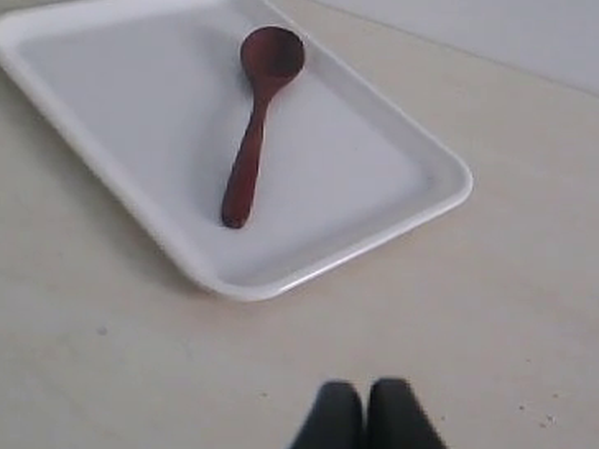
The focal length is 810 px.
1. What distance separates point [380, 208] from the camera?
45.8 centimeters
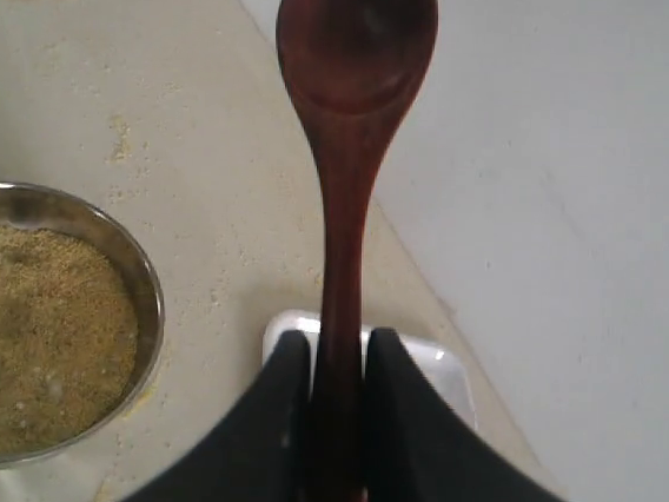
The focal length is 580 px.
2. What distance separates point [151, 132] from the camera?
44.8 centimeters
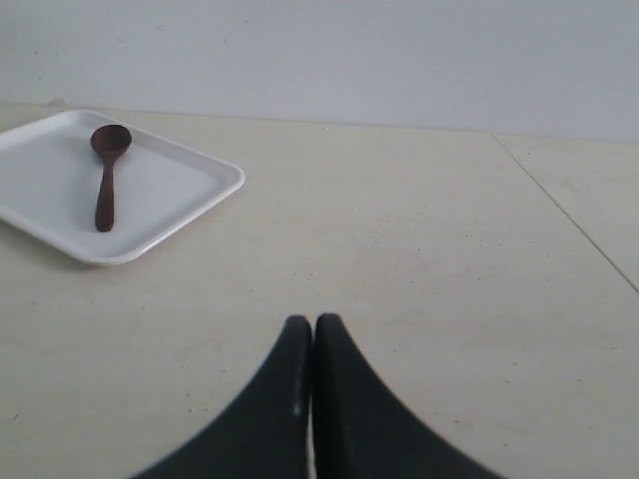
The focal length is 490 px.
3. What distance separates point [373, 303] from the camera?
39.1 centimeters
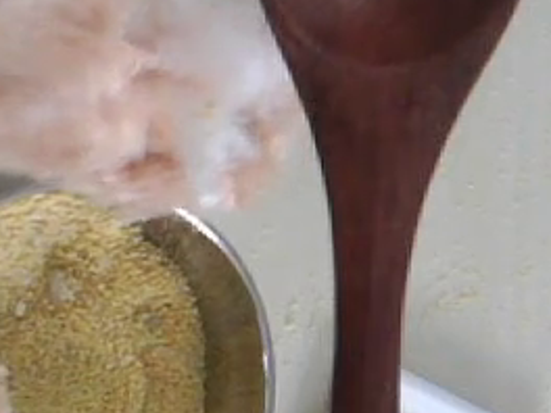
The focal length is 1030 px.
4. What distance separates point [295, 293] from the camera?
39.9 centimeters
